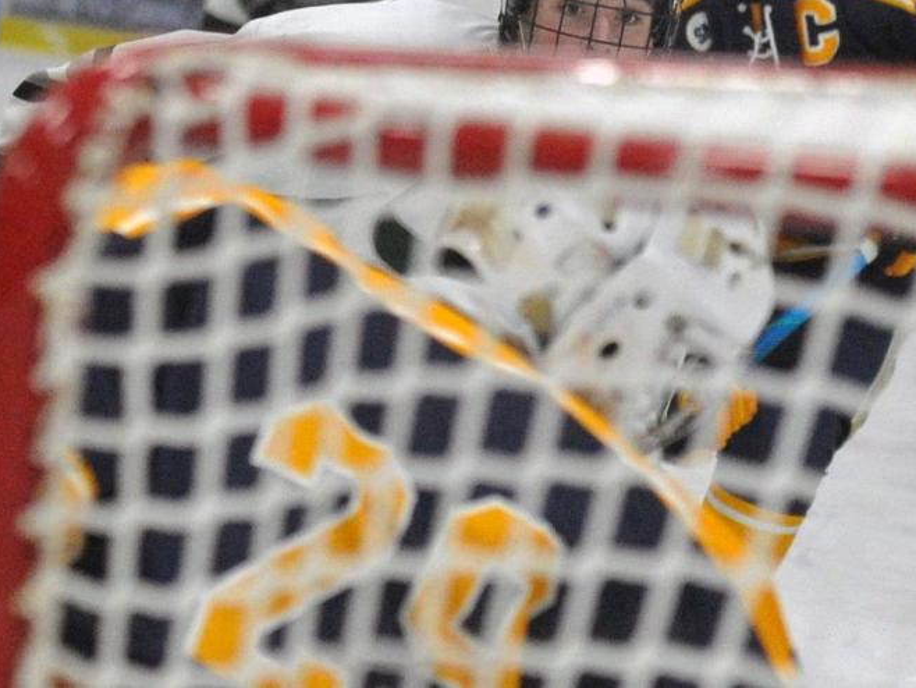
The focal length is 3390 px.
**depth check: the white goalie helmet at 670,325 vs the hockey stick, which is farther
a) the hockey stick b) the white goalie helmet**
a)

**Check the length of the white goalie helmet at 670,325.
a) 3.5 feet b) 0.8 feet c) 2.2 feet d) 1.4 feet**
b)

